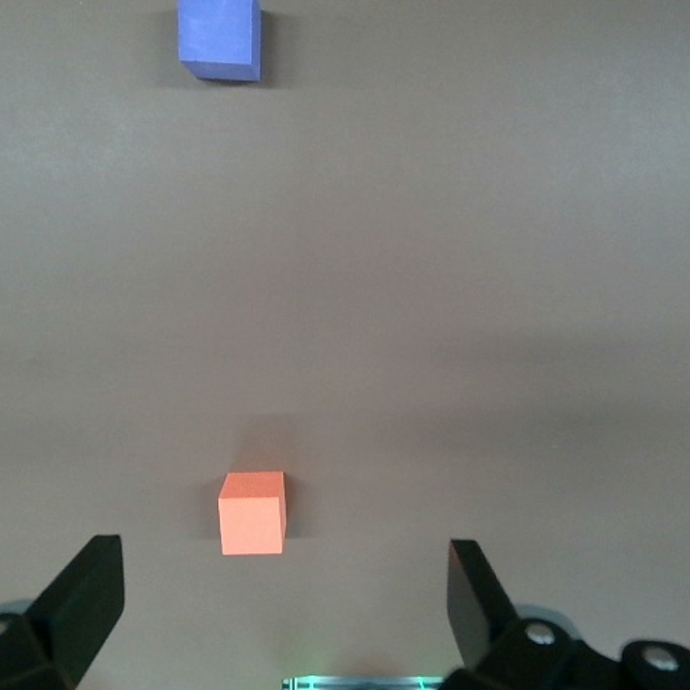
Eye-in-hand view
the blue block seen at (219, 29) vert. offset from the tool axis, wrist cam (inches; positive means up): 11.0
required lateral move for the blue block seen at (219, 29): left
